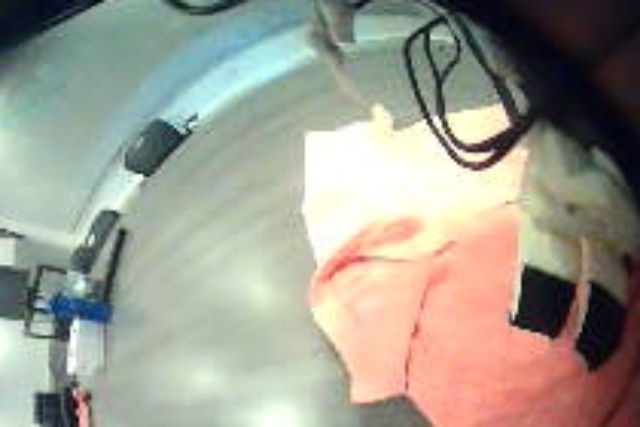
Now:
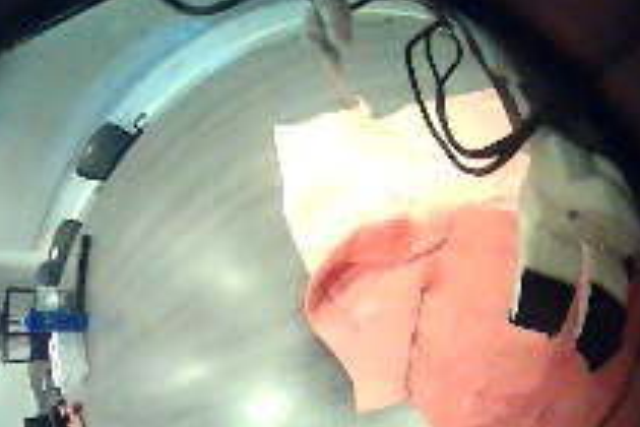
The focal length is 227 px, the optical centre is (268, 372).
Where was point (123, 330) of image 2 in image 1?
[144, 330]
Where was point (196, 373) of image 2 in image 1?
[210, 388]
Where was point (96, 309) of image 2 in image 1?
[120, 304]
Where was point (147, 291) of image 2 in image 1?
[174, 295]
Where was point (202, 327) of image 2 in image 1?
[223, 343]
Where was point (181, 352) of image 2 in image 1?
[198, 363]
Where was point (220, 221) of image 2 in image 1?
[258, 235]
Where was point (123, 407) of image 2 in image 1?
[132, 406]
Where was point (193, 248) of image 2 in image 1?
[226, 259]
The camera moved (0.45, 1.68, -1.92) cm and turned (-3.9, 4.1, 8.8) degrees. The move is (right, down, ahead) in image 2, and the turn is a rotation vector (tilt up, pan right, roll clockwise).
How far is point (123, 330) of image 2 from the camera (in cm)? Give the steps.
In image 1: (144, 330)
Lens distortion: too large to triangulate
Depth by eye ~ 50.9 cm
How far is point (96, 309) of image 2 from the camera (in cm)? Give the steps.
In image 1: (120, 304)
Lens distortion: too large to triangulate
Depth by eye ~ 60.9 cm
